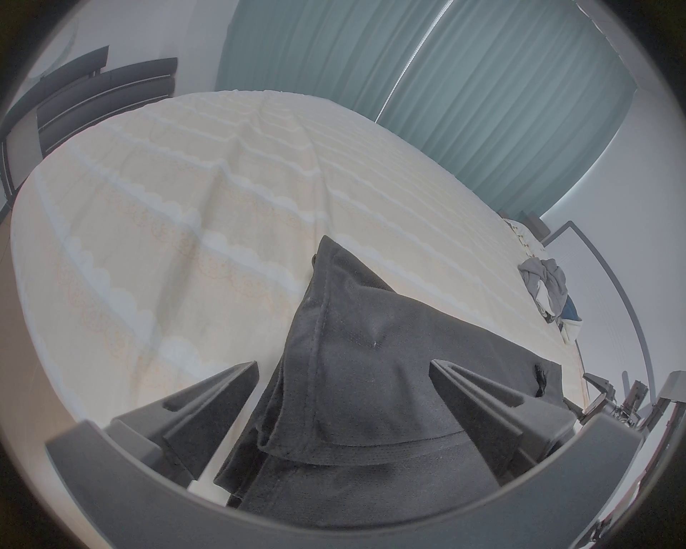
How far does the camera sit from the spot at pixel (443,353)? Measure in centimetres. approximately 14.6 centimetres
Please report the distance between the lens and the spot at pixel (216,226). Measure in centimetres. approximately 12.9 centimetres
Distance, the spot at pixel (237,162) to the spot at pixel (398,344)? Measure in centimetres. approximately 25.2 centimetres
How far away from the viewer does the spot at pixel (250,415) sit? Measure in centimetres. approximately 7.9 centimetres
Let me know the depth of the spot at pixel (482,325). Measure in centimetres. approximately 20.9 centimetres
